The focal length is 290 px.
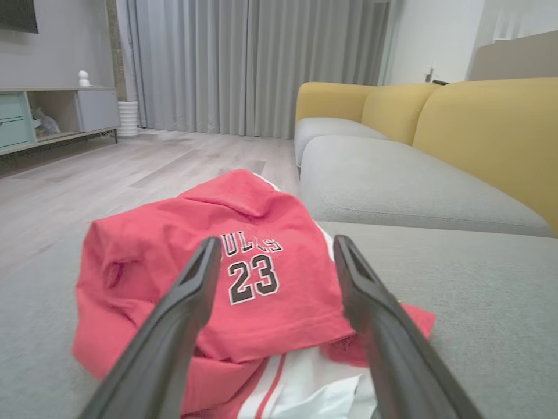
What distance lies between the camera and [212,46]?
3.260 metres

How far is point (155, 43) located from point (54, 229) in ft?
9.709

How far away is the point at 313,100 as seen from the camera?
2.721 metres

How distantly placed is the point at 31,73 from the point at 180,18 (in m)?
1.739

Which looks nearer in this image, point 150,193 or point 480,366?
point 480,366

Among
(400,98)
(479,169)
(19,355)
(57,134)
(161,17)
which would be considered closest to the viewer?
(19,355)

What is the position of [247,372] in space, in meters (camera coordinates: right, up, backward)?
(-0.019, -0.100, -0.168)

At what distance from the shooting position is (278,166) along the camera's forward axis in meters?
2.251

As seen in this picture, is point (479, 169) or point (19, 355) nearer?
point (19, 355)

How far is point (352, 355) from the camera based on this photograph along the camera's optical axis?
196mm

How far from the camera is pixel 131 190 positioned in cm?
156.0

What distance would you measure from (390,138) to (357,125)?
1.457ft

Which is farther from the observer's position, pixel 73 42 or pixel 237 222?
pixel 73 42

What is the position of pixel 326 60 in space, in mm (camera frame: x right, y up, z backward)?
(541, 1693, -3287)

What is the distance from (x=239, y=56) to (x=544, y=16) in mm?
2706

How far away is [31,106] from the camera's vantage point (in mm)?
2057

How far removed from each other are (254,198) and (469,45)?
197.3 centimetres

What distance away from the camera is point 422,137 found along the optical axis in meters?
1.487

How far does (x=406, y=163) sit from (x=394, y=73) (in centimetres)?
231.0

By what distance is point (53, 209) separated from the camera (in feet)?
4.163

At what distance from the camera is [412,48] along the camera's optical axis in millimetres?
2429

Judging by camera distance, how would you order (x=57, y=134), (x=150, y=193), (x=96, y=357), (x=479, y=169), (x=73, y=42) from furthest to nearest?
(x=73, y=42) > (x=57, y=134) > (x=150, y=193) > (x=479, y=169) > (x=96, y=357)

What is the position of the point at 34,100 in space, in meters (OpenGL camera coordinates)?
(-1.833, 0.820, -2.072)
